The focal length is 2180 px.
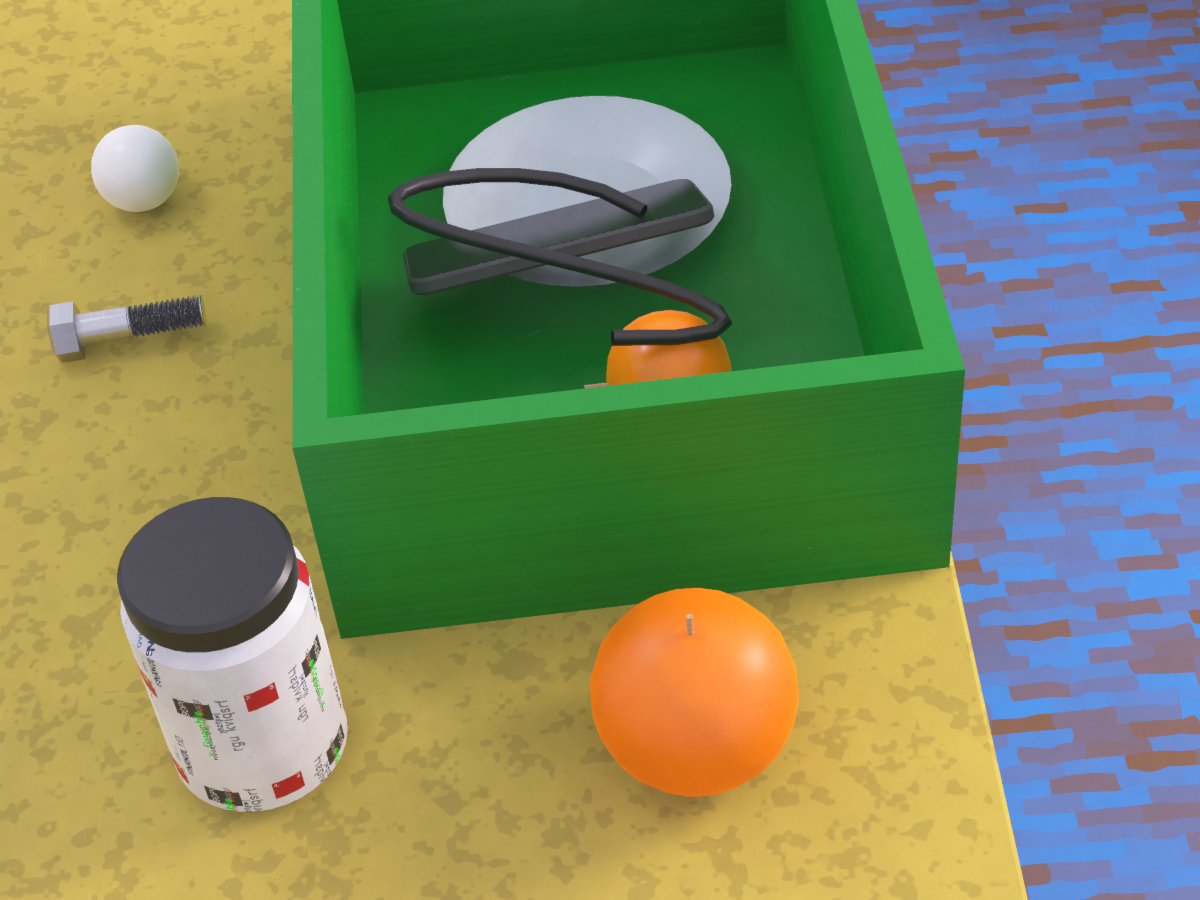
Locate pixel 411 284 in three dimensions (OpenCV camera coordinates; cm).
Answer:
(-8.6, -7.5, 99.2)

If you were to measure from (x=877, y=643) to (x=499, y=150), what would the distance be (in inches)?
13.83

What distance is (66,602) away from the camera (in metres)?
0.95

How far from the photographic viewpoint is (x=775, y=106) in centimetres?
113.7

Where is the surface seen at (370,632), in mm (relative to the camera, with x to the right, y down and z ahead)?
(-97, 77, 921)

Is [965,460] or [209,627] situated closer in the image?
[209,627]

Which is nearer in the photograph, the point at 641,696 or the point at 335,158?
the point at 641,696

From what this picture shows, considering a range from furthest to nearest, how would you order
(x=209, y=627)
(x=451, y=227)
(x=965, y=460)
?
1. (x=965, y=460)
2. (x=451, y=227)
3. (x=209, y=627)

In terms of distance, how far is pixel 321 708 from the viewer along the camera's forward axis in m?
0.84

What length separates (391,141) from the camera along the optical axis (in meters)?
1.14

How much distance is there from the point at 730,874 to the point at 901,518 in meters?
0.17

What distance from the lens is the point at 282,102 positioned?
1172 millimetres

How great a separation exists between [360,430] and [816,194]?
34.2 cm

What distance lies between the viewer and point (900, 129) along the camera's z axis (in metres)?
2.26

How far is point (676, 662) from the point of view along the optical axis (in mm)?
812

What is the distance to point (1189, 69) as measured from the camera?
2298mm

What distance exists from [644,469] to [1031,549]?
1.08m
